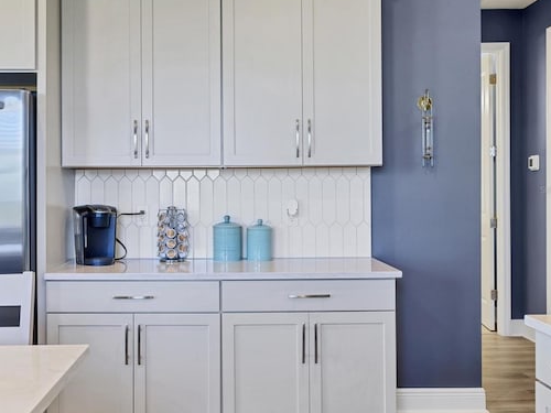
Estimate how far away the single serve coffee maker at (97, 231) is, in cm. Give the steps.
Edges: (94, 204), (94, 265)
Real size ≈ 31.3 cm
Apparent size = 265 − 204 = 61 px
Focal length ≈ 480 px
Distance from the camera = focal length × real size / apparent size = 480 × 31.3 / 61 = 246.3 cm
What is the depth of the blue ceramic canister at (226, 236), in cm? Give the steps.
Edges: (227, 215), (227, 262)
Real size ≈ 24.8 cm
Apparent size = 262 − 215 = 47 px
Distance from the camera = focal length × real size / apparent size = 480 × 24.8 / 47 = 253.3 cm
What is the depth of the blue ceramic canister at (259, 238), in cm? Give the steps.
Edges: (259, 219), (259, 261)
Real size ≈ 22.6 cm
Apparent size = 261 − 219 = 42 px
Distance from the camera = focal length × real size / apparent size = 480 × 22.6 / 42 = 258.3 cm
